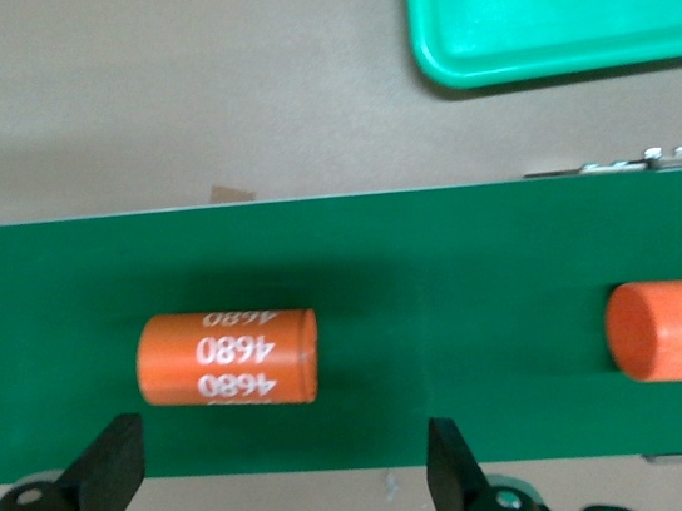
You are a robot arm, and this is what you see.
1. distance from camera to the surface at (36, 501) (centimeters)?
10.1cm
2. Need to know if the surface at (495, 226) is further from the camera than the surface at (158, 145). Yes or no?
no
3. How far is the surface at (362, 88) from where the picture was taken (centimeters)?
30.4cm
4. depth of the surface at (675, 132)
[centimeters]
30.5cm
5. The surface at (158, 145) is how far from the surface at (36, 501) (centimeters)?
25.1cm
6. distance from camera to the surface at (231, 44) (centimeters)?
30.2cm
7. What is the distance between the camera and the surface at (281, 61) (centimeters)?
30.3cm
